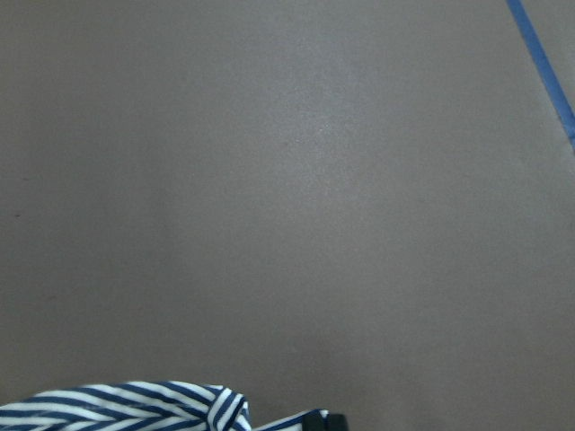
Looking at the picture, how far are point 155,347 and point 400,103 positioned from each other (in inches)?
7.85

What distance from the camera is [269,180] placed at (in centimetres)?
24.0

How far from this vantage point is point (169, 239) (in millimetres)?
226

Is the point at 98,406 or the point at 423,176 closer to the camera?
the point at 98,406

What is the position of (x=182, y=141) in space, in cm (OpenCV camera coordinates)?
(-6.2, -4.3, 24.5)

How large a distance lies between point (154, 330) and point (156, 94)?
0.460 ft

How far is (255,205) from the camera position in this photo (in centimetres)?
23.5

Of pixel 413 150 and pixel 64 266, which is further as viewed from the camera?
pixel 413 150

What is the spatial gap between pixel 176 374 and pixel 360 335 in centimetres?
9.4

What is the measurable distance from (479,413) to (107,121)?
0.844 ft

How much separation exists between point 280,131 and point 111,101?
104mm

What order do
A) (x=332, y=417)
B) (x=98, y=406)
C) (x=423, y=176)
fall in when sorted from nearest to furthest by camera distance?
(x=332, y=417) < (x=98, y=406) < (x=423, y=176)

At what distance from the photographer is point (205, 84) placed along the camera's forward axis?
259 mm

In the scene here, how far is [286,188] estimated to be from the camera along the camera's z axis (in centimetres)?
23.9

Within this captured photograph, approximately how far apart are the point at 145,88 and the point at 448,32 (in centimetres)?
20.2

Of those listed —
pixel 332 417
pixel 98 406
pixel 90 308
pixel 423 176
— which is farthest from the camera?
pixel 423 176

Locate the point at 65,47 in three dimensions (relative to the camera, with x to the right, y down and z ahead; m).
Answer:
(-0.142, -0.106, 0.264)

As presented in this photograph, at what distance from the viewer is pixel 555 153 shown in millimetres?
252

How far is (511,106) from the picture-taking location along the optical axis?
26.2 cm

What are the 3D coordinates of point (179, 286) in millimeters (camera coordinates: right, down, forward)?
(-57, 38, 218)

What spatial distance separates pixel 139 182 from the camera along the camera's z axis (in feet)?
0.774

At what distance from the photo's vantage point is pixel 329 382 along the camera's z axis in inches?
8.13

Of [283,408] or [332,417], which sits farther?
[283,408]
